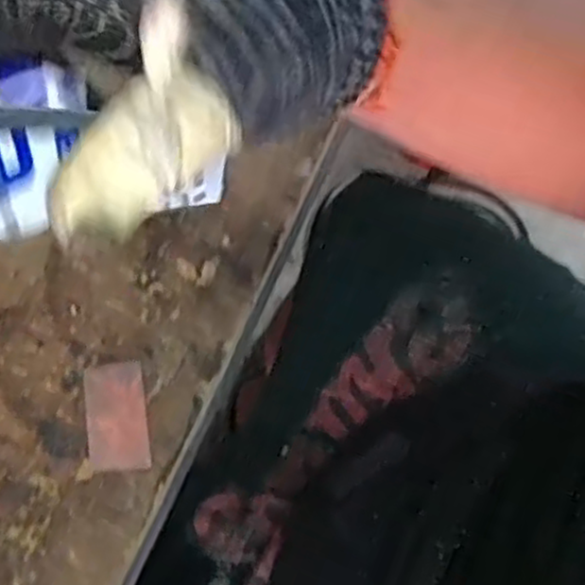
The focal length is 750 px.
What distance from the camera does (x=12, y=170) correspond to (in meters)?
0.179

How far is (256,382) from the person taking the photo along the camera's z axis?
21.24 inches

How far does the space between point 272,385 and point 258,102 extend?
36.9 cm

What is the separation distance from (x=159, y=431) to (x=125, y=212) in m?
0.152

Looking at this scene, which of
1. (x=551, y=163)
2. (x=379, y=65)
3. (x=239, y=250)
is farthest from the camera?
(x=239, y=250)

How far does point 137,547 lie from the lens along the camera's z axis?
296 millimetres

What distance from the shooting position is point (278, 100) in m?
0.196

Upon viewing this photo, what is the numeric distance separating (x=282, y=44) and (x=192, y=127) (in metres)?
0.034

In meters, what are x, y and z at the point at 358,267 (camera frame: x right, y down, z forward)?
(0.047, -0.018, 0.568)

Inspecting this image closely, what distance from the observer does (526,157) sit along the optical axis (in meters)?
0.299

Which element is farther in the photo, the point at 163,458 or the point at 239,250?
the point at 239,250

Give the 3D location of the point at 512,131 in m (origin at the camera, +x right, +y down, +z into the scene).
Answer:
(0.078, -0.058, 0.286)

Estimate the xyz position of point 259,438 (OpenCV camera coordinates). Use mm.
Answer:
(-24, 103, 528)

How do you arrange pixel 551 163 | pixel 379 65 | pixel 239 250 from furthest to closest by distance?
pixel 239 250
pixel 551 163
pixel 379 65

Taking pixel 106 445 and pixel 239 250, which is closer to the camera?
pixel 106 445

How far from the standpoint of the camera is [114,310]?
332mm

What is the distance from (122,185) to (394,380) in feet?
1.213

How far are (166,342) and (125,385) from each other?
0.027m

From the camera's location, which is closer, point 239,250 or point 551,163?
point 551,163

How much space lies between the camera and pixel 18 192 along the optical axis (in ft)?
0.598

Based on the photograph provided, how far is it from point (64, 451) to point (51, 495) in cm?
1.9

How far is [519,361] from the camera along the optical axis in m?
0.457

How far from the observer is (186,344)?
330mm
